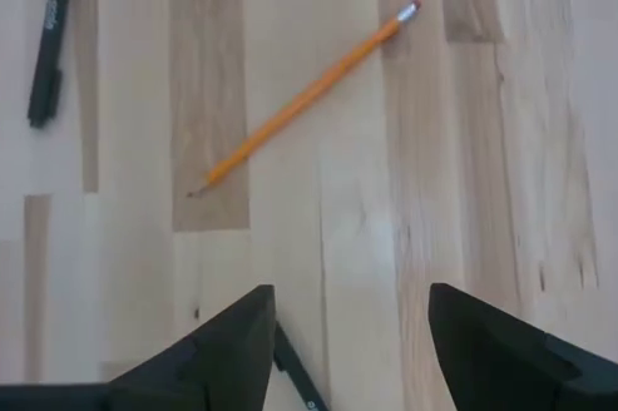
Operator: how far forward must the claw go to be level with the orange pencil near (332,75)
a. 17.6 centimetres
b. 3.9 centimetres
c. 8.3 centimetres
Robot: a
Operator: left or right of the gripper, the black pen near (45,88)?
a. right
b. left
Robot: b
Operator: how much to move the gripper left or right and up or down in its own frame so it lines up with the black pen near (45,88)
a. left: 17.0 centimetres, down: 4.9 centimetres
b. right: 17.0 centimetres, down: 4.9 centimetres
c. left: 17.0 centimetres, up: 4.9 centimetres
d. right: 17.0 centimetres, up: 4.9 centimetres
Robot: c
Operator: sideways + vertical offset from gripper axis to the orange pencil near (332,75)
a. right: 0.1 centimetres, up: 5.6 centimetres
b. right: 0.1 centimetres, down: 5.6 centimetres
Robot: a
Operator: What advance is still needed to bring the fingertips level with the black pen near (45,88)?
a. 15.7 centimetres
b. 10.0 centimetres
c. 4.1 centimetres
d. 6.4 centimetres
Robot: a
